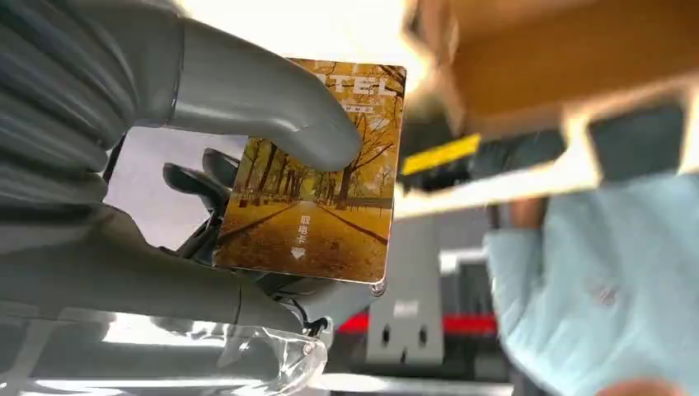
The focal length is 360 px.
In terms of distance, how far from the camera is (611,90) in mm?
148

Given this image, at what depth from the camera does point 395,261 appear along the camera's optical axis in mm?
1094

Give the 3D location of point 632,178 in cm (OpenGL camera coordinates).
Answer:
(37.5, 2.9, -46.9)

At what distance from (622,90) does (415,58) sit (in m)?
0.20

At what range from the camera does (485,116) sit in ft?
0.56

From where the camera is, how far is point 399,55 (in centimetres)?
32.0

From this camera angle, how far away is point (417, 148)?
36.0cm

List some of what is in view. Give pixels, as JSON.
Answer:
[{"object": "hotel key card", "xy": [317, 173]}]

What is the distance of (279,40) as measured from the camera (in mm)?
302

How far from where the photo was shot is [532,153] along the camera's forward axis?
0.35 m

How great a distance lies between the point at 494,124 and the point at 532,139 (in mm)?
196

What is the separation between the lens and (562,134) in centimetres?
32.3

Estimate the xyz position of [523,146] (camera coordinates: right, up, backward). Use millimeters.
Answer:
(164, 51, -338)
